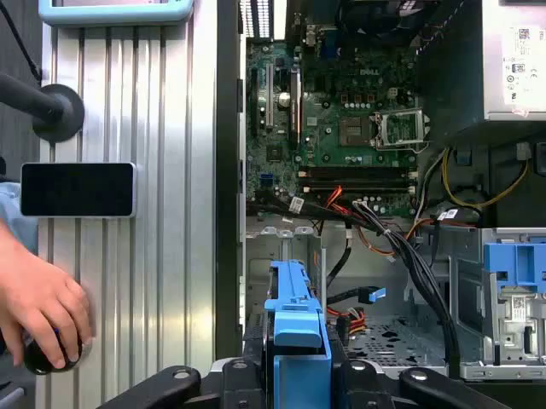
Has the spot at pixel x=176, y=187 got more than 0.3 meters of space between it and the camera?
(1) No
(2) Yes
2
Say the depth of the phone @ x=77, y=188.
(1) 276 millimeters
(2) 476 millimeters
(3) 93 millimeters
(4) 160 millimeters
2
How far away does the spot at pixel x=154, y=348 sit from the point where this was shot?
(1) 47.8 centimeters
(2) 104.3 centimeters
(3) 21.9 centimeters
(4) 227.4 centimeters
1
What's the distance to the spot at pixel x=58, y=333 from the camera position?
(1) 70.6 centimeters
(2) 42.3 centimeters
2
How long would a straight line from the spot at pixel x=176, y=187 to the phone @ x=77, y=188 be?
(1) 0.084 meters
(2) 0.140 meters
2
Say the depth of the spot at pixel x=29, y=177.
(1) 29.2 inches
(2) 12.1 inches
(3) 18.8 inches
3
